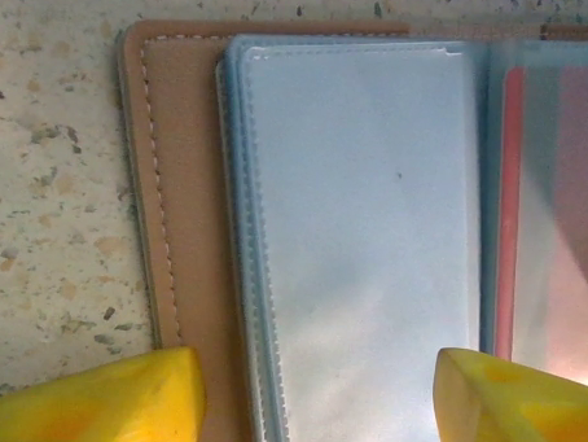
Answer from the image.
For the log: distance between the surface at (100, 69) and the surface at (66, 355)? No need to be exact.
That's roughly 5 centimetres.
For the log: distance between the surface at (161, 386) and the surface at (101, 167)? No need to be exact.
That's roughly 4 centimetres.
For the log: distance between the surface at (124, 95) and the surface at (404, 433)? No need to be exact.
That's roughly 9 centimetres.
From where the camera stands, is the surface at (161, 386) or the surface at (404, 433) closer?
That would be the surface at (161, 386).
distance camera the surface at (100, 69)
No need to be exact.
The camera is 8 centimetres from the surface at (100, 69).
